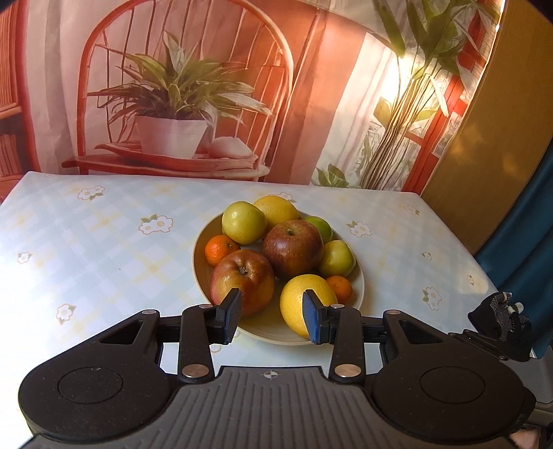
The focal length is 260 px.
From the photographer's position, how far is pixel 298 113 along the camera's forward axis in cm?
47.3

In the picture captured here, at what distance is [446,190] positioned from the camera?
65.9 cm

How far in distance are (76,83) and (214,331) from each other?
49.9 cm

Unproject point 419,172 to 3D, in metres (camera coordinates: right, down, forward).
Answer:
(0.422, -0.173, 0.641)

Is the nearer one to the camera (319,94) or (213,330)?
(213,330)

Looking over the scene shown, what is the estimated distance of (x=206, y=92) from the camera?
15.60 inches

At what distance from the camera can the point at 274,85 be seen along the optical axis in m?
0.417

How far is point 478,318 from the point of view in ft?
0.972

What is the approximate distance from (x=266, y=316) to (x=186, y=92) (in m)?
0.386

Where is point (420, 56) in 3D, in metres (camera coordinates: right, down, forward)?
(0.328, -0.388, 0.399)

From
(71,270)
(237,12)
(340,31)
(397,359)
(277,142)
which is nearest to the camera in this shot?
(397,359)

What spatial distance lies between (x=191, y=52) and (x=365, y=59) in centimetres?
32.7

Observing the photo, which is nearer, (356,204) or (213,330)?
(213,330)

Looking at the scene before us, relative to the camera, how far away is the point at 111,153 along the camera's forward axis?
43.7 cm

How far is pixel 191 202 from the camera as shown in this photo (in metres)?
0.358

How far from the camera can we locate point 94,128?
1.271 feet

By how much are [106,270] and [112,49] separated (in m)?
0.363

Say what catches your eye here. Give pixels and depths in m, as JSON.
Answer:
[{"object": "table", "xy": [86, 249], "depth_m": 0.253}, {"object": "yellow orange", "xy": [292, 300], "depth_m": 0.221}, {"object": "cream bowl", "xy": [200, 263], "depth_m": 0.258}]
